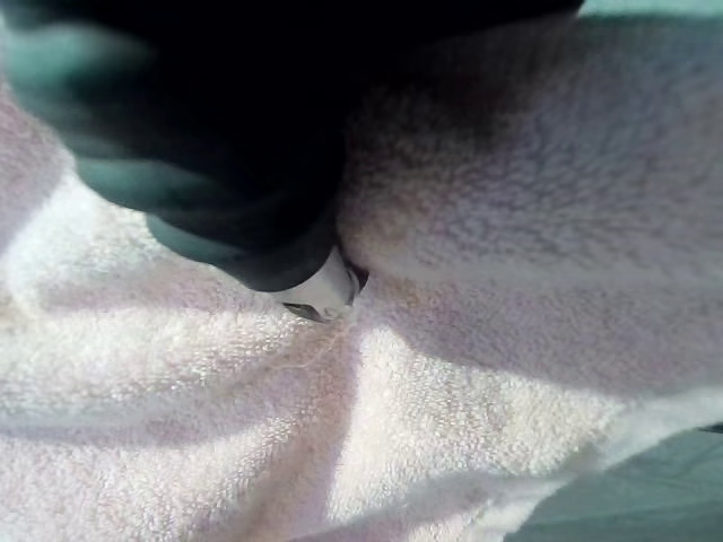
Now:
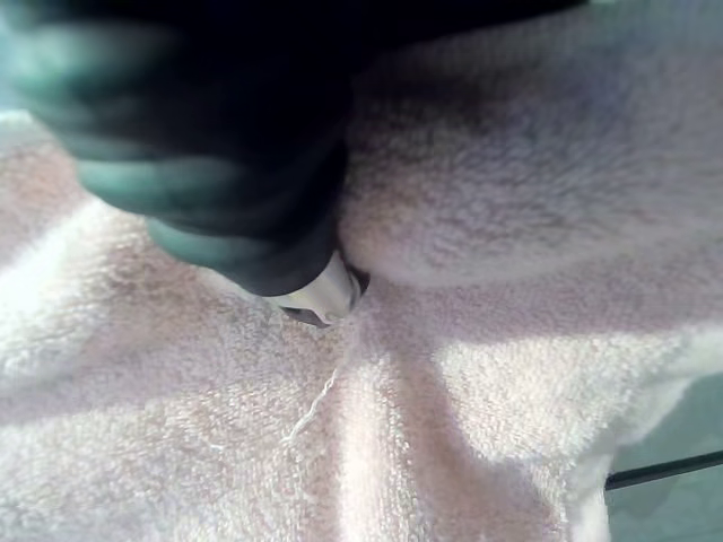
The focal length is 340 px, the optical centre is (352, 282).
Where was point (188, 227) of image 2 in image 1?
on the gripper
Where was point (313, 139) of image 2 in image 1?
on the gripper
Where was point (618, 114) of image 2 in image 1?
moved
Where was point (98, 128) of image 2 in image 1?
on the gripper
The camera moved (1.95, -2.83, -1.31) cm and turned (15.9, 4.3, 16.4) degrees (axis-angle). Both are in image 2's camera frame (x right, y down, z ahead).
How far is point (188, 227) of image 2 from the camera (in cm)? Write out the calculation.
Match in image 1: it moves with the camera, so can't triangulate
Depth ~ 6.3 cm
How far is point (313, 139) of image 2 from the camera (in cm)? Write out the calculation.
Match in image 1: it moves with the camera, so can't triangulate
Depth ~ 6.4 cm
